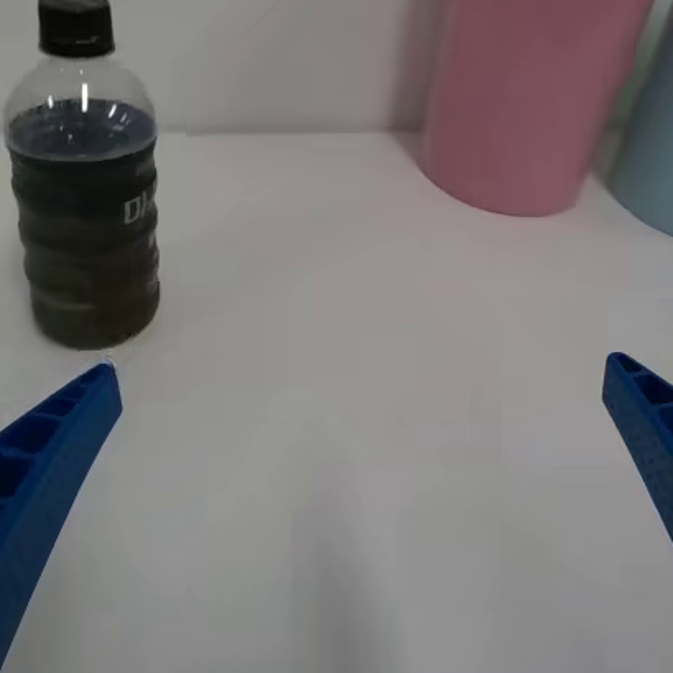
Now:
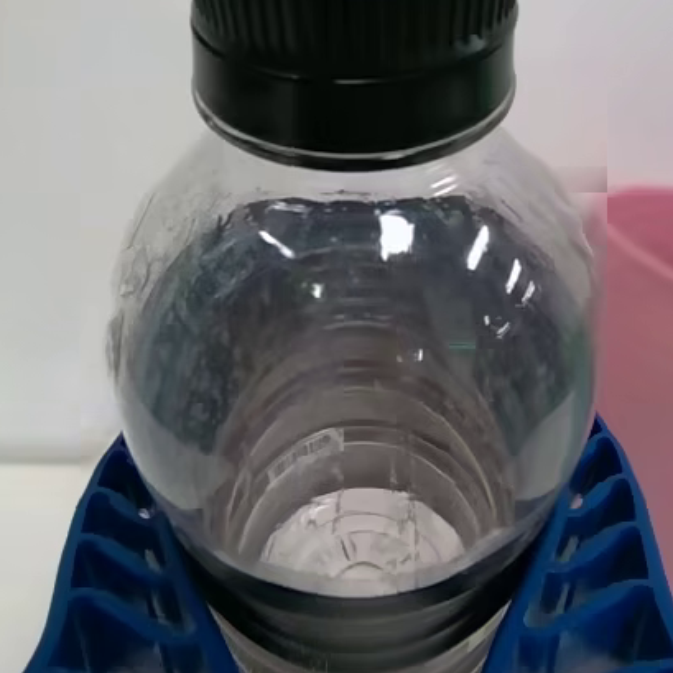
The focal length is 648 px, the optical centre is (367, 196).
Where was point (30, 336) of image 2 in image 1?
hidden
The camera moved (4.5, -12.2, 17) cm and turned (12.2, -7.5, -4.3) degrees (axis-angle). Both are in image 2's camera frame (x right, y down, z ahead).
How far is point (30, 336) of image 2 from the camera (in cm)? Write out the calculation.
Match in image 1: hidden, so can't triangulate
Estimated depth: about 37.6 cm
